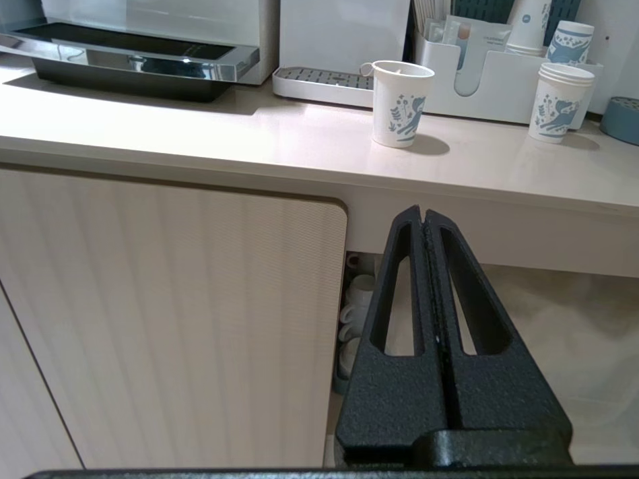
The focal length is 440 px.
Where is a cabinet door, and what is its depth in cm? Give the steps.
Position in the image: (148, 309)
Opposite edges: (16, 313), (331, 346)
Size in the image = √((331 - 16)² + (346 - 313)²) = 317 px
Actual size ≈ 40.3 cm
Distance = focal length × actual size / size in the image = 440 × 40.3 / 317 = 55.9 cm
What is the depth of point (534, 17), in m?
0.687
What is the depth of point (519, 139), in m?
0.650
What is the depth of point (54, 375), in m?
0.622
